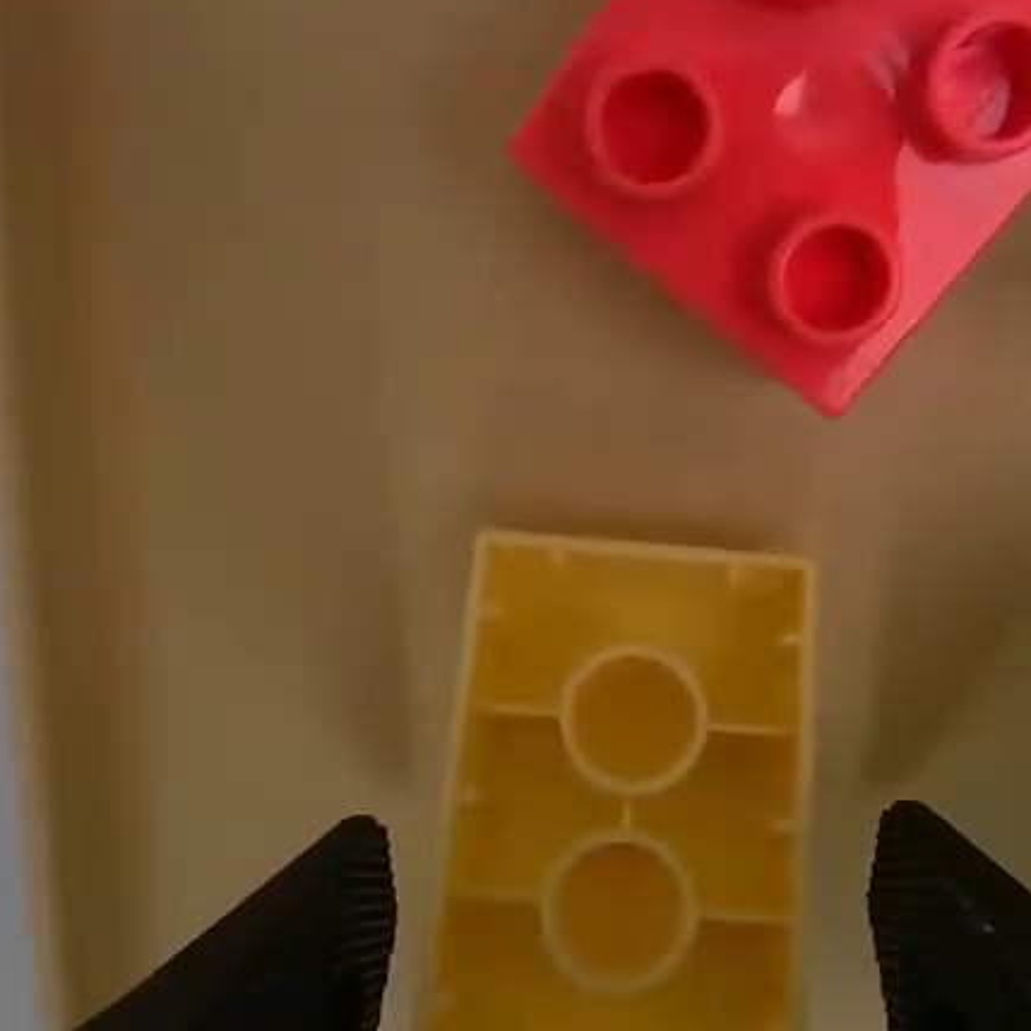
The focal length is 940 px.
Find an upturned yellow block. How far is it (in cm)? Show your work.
Position in the image: (633, 839)
Edges: (449, 810), (802, 823)
Size in pixels = √((802 - 449)² + (823 - 810)²) = 353 px
Real size ≈ 3.2 cm
Depth = focal length · real size / size in pixels = 940 · 3.2 / 353 = 8.5 cm
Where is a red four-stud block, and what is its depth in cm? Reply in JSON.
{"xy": [815, 142], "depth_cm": 6.9}
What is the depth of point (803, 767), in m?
0.087
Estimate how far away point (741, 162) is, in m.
0.069
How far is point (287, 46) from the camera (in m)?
0.086
